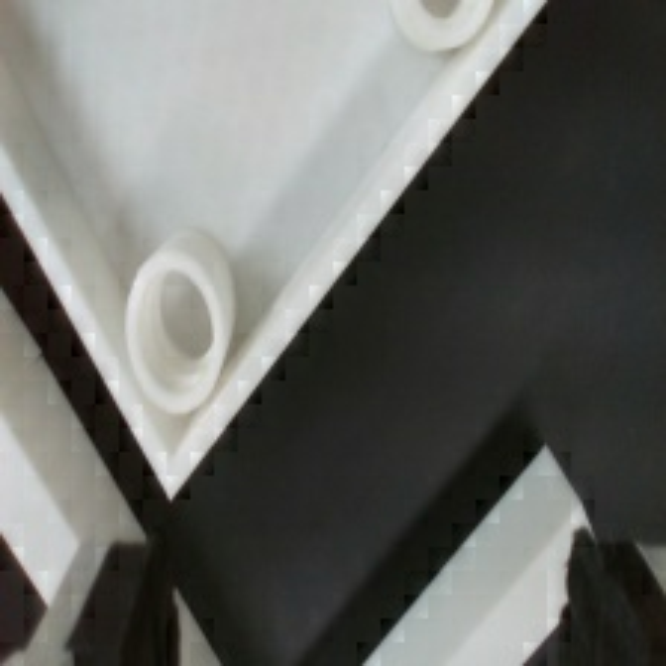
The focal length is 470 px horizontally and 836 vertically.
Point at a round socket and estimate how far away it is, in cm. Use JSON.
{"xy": [179, 313], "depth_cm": 18.8}
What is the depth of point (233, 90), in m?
0.175
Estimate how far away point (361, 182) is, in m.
0.183
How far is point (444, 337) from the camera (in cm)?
19.6
